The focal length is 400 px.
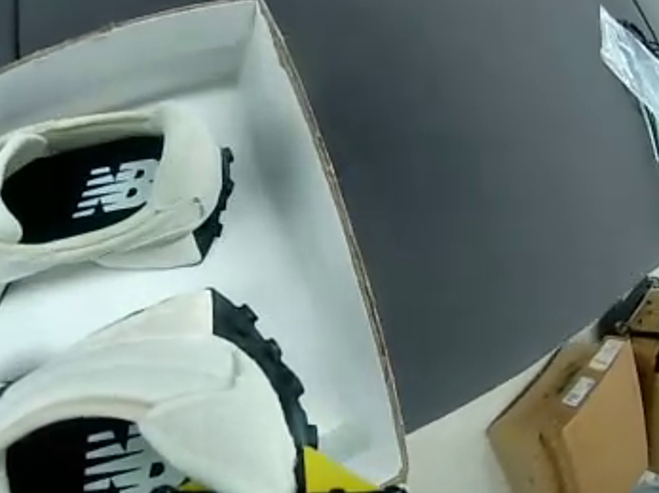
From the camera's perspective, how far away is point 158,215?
0.179 meters

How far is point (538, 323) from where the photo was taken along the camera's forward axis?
1.236 feet

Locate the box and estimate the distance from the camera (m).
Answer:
(312, 243), 0.243 m

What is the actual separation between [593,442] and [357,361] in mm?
1256

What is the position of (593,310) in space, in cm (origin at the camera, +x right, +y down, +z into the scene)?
(33.3, 6.3, 41.8)

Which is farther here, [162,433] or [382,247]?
[382,247]

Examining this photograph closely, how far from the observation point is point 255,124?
0.282m

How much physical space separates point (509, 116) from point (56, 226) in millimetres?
426

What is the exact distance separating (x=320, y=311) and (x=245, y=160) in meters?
0.123

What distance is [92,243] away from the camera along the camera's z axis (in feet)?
0.565

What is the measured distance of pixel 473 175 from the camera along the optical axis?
14.21 inches

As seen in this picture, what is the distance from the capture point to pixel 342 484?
0.086 metres

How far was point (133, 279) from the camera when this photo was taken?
254 mm

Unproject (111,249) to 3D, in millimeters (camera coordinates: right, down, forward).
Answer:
(-108, -1, 180)

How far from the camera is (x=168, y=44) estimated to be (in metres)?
0.206

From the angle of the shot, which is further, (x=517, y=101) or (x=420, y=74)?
(x=517, y=101)

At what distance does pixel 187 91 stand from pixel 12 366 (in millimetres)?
246

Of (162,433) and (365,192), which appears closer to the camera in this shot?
(162,433)
